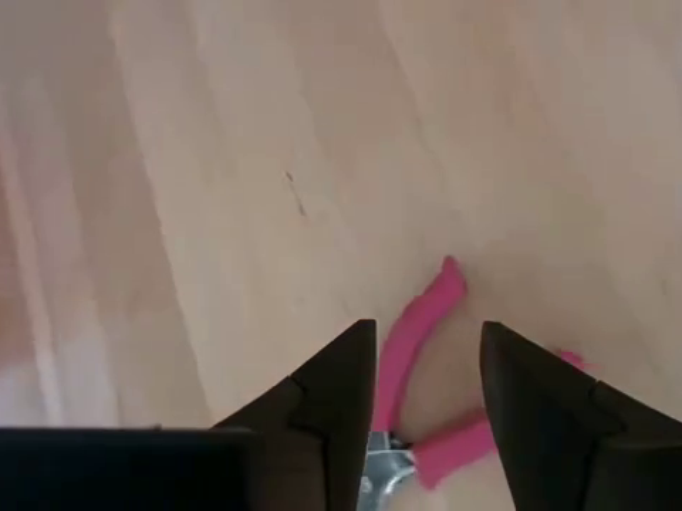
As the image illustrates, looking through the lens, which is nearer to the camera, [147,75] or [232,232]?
[232,232]

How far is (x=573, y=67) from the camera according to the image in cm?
18.5

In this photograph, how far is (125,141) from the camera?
262mm

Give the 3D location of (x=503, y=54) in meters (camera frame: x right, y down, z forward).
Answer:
(0.071, -0.088, 0.196)

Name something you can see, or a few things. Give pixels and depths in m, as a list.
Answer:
- pink pliers [419, 341]: 0.178 m

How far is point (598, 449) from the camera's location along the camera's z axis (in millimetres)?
54

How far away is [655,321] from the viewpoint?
0.533 ft

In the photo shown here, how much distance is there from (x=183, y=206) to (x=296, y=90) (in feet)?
0.269

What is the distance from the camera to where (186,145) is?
9.76 inches

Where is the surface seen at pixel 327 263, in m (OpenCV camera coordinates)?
(-0.006, 0.004, 0.212)

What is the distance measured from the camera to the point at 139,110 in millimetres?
262

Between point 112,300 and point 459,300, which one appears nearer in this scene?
point 459,300

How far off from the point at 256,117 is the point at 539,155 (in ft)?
0.450

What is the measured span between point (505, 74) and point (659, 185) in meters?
0.079

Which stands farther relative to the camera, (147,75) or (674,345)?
(147,75)

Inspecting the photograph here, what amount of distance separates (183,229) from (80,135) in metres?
0.094

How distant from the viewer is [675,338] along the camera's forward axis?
15.9 cm

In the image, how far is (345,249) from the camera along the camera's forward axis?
210mm
